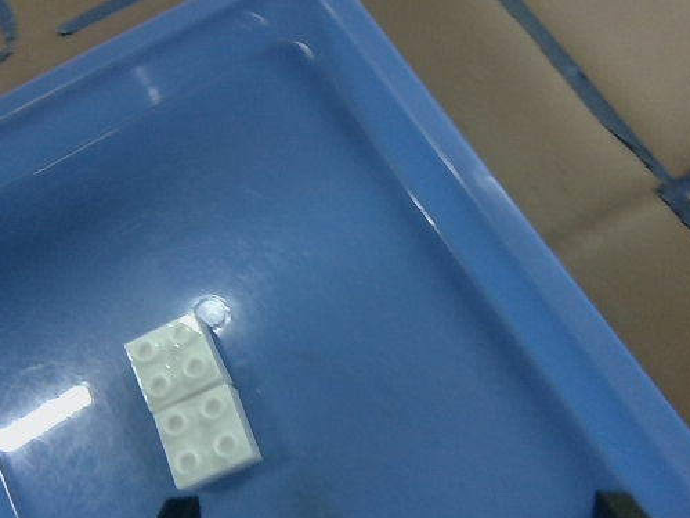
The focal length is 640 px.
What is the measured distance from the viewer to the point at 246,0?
314mm

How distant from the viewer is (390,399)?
269 millimetres

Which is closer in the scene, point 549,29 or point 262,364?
point 262,364

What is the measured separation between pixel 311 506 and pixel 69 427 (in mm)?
110

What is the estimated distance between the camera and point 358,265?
0.956 ft

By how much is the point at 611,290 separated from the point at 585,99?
98 mm

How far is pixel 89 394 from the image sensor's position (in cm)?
27.9

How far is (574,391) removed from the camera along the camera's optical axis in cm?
25.7

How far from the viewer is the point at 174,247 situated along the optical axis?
301 millimetres

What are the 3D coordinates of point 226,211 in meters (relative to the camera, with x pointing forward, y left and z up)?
(0.306, 0.057, 0.023)

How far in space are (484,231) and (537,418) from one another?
80mm

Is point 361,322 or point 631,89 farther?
point 631,89

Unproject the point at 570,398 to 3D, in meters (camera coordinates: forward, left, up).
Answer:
(0.259, -0.092, -0.057)

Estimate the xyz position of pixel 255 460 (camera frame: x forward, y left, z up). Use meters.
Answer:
(0.261, 0.037, -0.083)

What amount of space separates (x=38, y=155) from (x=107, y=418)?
0.136 metres

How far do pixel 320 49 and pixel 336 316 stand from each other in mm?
140

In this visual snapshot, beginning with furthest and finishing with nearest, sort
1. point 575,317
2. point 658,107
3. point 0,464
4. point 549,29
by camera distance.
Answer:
1. point 549,29
2. point 658,107
3. point 0,464
4. point 575,317

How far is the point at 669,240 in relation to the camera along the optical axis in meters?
0.285

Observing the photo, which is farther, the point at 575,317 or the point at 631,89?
the point at 631,89

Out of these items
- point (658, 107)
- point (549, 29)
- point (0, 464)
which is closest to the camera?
point (0, 464)

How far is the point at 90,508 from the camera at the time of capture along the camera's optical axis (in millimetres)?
262

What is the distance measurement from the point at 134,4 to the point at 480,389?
0.905 ft

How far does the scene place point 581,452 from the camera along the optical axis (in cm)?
25.6
